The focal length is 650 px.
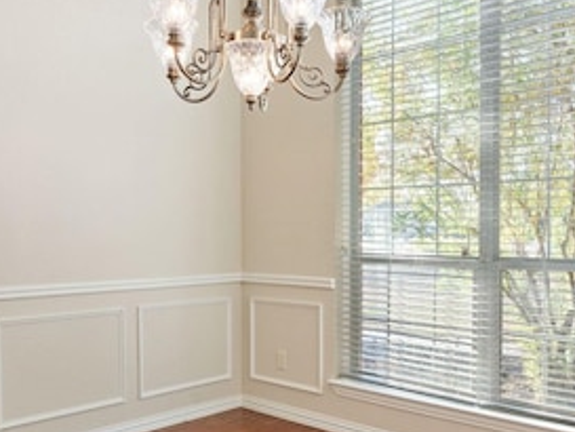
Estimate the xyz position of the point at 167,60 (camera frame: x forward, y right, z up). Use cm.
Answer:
(214, -39, 50)

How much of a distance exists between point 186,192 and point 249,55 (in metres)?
2.13

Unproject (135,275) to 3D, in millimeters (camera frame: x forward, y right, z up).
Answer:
(3844, -909, -358)

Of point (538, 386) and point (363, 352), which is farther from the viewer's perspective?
point (363, 352)

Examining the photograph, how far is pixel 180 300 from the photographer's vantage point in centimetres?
408

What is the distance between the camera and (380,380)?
12.4ft

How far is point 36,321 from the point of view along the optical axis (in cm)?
338

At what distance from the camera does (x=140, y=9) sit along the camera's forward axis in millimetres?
3839

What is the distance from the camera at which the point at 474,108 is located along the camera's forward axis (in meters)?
3.36

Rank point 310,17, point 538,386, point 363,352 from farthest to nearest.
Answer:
point 363,352, point 538,386, point 310,17

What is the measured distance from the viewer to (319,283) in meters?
3.98

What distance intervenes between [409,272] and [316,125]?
3.49 feet

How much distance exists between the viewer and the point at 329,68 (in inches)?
156

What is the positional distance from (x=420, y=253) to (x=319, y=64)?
1333 mm

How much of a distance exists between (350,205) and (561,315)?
4.49 feet

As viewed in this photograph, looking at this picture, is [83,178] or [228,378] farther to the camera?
[228,378]

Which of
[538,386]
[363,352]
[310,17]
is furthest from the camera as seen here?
[363,352]

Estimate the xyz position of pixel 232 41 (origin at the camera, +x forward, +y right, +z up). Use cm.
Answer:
(211, -18, 56)

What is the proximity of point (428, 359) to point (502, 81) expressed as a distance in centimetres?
151

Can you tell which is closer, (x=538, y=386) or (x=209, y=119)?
(x=538, y=386)

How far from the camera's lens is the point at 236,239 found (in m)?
4.43

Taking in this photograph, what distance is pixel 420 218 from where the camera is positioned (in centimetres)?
359

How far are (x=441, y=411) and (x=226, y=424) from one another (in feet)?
4.52
